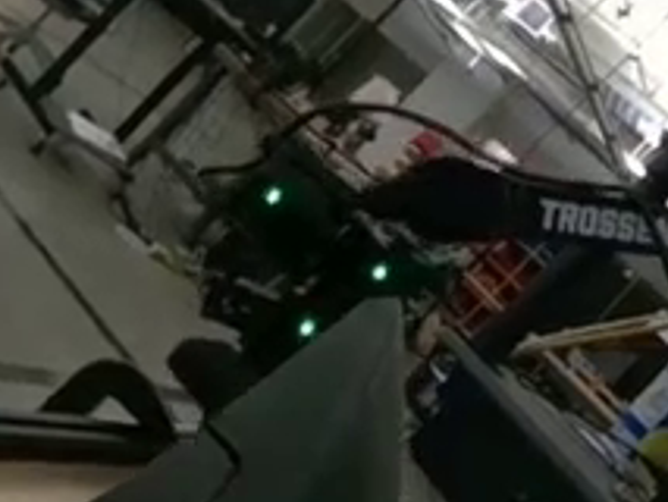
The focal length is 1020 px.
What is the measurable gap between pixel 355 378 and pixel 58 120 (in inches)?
154.92

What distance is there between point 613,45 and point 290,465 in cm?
431.7

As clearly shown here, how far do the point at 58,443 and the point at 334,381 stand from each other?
59.2 centimetres

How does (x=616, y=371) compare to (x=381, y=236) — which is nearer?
(x=381, y=236)

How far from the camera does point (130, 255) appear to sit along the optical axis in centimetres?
357.0

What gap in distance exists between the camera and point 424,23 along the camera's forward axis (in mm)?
4258

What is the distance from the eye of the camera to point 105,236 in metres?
3.546

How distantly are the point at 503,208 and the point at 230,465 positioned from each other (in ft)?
1.968

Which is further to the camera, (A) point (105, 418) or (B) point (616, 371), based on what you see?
(B) point (616, 371)

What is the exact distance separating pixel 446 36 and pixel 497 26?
21.7 cm

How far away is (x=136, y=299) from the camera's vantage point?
10.839ft

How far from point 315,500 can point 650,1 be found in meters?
4.152

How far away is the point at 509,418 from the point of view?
120.2cm

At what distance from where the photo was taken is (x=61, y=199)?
3.547m

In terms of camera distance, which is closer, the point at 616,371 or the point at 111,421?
the point at 111,421

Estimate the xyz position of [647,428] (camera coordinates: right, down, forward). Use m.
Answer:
(0.475, 0.267, 1.514)

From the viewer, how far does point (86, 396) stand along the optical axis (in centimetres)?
71.4

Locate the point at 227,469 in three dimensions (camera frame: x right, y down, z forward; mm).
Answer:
(-7, 14, 70)

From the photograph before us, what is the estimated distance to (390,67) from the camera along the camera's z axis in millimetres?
4267

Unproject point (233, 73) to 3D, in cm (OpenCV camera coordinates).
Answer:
(-39.9, -72.6, 417.2)

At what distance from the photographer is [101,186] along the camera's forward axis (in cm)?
390.4
